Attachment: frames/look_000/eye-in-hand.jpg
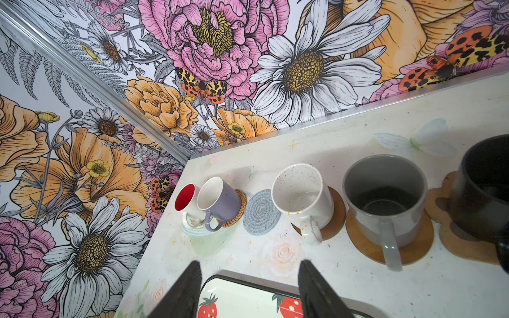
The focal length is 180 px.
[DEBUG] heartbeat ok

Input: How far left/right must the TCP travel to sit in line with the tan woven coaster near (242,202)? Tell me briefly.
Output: Estimate: 1.2 cm to the left.
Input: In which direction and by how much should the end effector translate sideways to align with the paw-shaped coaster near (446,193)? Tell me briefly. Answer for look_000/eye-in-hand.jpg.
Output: About 29.7 cm to the right, I think.
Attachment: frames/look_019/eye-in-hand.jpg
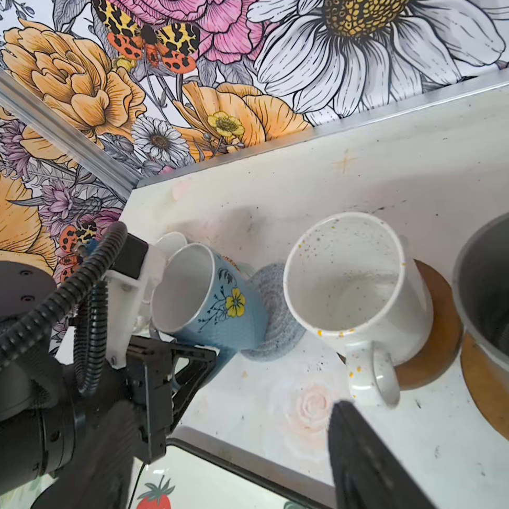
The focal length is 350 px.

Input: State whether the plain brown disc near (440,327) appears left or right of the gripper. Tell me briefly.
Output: I'm going with right.
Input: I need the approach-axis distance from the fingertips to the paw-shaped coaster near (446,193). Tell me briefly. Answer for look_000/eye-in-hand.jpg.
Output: The paw-shaped coaster near (446,193): 15.8 cm.
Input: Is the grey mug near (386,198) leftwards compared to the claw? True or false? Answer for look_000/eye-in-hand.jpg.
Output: false
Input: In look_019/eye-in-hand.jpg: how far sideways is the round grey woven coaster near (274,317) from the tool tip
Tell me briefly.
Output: Should be 5.1 cm to the right.
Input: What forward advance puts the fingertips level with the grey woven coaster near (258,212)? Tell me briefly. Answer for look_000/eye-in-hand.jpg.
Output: 28.6 cm ahead.
